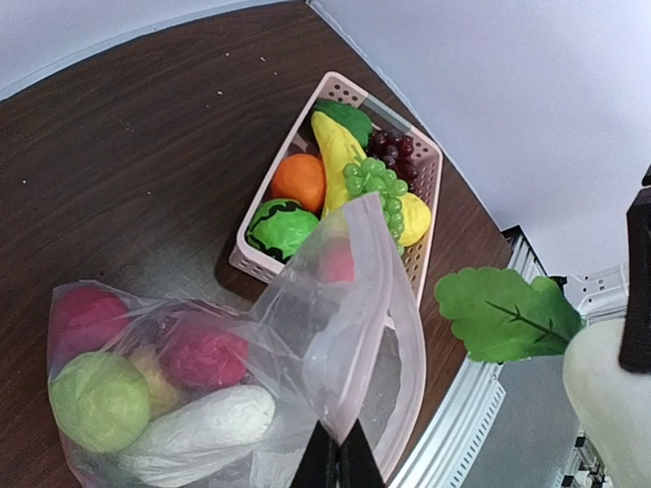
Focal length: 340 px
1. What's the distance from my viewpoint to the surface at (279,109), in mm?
roughly 461 mm
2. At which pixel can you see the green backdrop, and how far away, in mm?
not in frame
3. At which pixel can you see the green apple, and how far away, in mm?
(99,399), 197 mm
